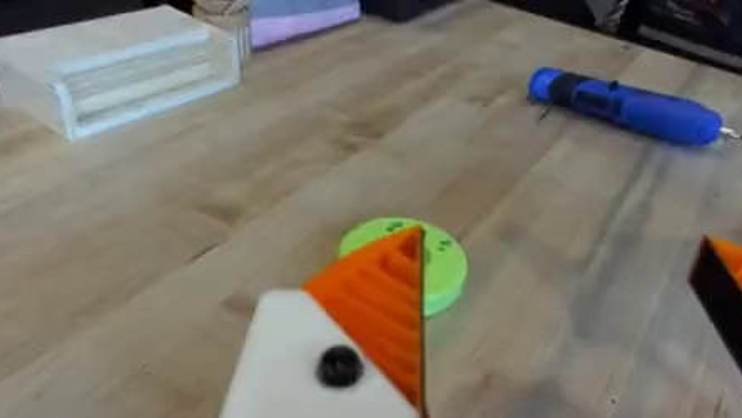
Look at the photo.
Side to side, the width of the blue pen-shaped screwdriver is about 0.045 m.
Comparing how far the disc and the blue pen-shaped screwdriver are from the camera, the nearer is the disc.
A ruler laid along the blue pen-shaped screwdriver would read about 0.240 m.
